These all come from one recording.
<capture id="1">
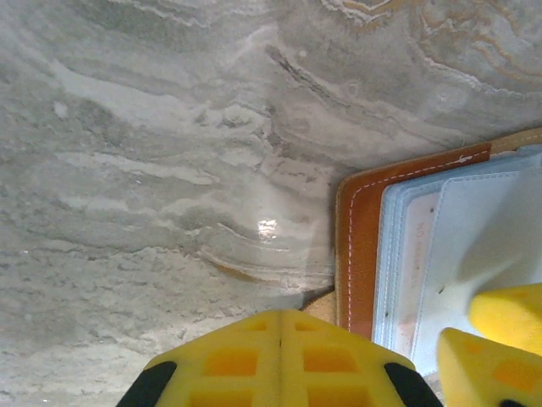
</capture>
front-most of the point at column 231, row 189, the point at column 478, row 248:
point at column 231, row 189
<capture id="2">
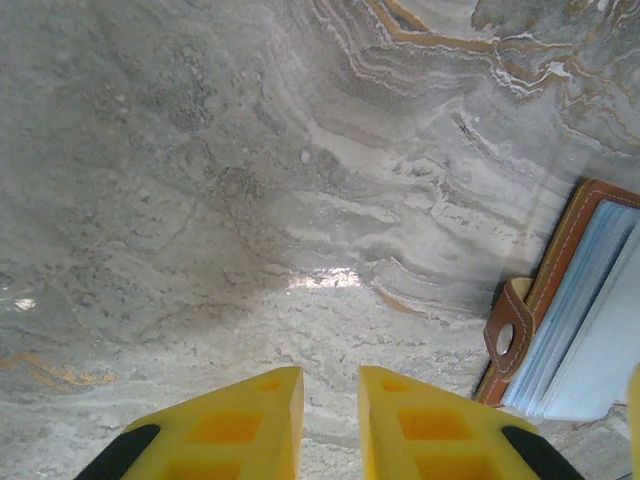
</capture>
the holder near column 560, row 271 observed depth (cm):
14.7
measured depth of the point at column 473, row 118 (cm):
11.2
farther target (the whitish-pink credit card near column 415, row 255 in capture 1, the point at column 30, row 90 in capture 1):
whitish-pink credit card near column 415, row 255 in capture 1
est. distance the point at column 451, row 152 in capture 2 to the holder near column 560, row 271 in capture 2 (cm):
7.2
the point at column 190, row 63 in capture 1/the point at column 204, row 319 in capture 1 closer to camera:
point at column 190, row 63 in capture 1
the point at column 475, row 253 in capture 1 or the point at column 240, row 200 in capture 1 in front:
point at column 240, row 200 in capture 1
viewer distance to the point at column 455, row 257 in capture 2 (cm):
13.1
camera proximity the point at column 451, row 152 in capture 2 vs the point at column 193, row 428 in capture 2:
point at column 193, row 428 in capture 2
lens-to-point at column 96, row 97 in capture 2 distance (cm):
7.4
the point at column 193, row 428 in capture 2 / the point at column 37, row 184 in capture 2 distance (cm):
5.6
